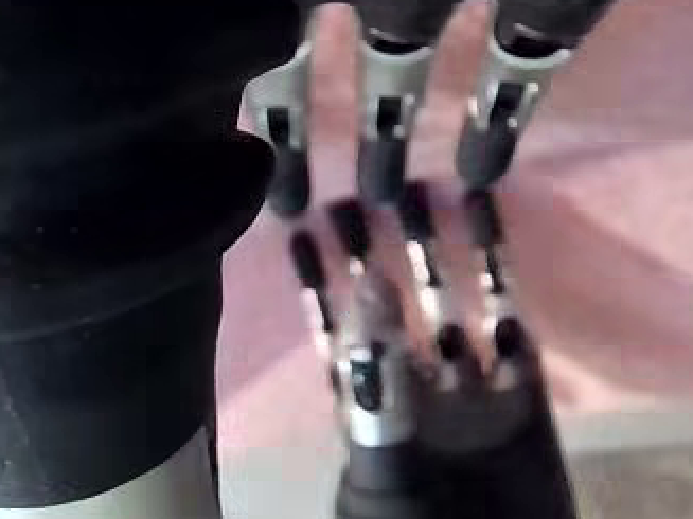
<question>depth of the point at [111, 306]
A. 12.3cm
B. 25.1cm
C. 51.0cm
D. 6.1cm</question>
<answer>D</answer>
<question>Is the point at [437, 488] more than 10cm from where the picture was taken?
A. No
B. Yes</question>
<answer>B</answer>
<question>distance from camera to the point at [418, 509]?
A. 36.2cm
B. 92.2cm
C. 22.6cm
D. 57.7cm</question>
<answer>C</answer>
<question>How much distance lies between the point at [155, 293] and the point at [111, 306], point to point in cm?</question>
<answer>0.4cm</answer>
